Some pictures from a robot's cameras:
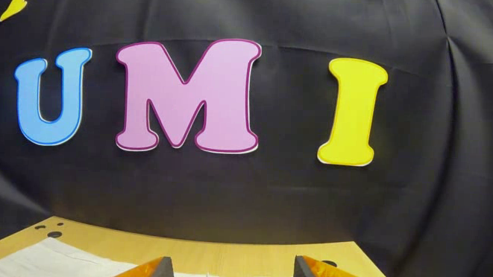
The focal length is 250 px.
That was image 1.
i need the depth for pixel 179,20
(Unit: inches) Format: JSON {"value_in": 19.8}
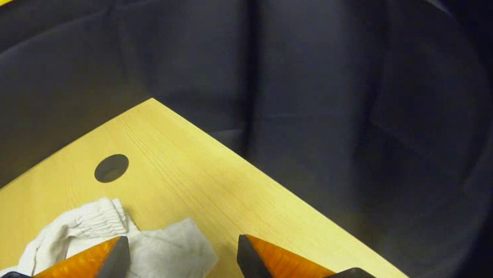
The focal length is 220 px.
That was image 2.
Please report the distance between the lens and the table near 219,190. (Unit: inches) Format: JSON {"value_in": 9.3}
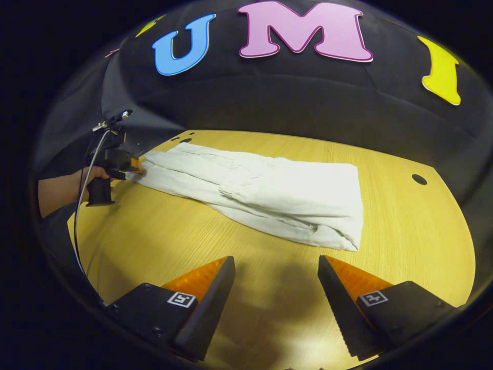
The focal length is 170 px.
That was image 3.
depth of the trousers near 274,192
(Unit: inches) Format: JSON {"value_in": 10.6}
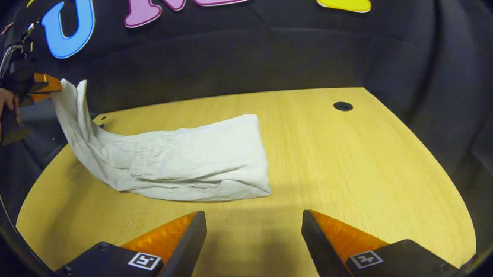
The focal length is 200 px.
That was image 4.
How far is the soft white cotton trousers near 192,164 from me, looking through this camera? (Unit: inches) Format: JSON {"value_in": 12.5}
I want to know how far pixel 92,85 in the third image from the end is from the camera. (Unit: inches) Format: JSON {"value_in": 11.0}
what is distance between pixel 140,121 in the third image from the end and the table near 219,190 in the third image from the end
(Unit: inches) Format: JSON {"value_in": 8.7}
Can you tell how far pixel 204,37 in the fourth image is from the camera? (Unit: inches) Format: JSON {"value_in": 18.8}
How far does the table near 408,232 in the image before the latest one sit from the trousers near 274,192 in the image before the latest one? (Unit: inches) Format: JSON {"value_in": 11.3}
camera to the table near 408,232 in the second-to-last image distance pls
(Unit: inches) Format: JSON {"value_in": 7.4}
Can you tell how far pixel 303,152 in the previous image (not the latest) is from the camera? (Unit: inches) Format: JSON {"value_in": 18.1}
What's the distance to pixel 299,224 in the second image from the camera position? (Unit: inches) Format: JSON {"value_in": 7.8}
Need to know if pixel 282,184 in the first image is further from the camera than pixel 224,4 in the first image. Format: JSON {"value": true}
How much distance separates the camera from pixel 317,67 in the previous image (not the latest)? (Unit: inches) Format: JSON {"value_in": 12.2}
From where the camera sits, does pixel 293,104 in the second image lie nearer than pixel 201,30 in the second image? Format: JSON {"value": false}
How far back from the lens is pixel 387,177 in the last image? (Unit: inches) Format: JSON {"value_in": 10.8}
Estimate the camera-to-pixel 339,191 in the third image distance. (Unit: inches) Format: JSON {"value_in": 10.2}
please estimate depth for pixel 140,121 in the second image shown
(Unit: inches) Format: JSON {"value_in": 13.7}
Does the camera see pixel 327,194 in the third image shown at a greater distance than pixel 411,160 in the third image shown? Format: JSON {"value": false}
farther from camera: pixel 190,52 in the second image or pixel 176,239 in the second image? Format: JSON {"value": "pixel 190,52 in the second image"}
